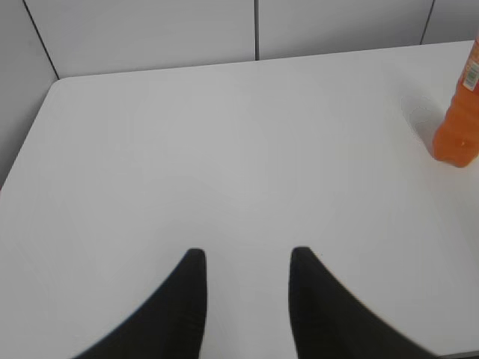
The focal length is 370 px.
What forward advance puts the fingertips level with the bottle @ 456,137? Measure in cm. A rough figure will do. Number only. 35
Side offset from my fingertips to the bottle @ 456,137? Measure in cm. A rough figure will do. 27 right
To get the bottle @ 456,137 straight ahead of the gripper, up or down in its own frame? down
